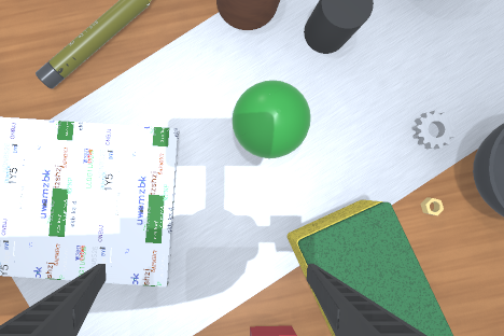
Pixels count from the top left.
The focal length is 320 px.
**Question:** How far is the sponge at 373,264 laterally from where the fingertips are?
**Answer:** 4.5 in to the right

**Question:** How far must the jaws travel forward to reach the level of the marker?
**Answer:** about 5.4 in

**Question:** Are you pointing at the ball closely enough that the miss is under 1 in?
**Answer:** nope

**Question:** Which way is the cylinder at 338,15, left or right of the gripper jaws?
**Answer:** right

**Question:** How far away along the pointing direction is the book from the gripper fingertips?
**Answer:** about 4.3 in

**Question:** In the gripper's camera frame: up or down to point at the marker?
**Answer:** up

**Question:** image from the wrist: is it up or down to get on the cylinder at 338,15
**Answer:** up

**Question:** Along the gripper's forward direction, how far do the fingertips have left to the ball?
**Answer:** about 3.0 in

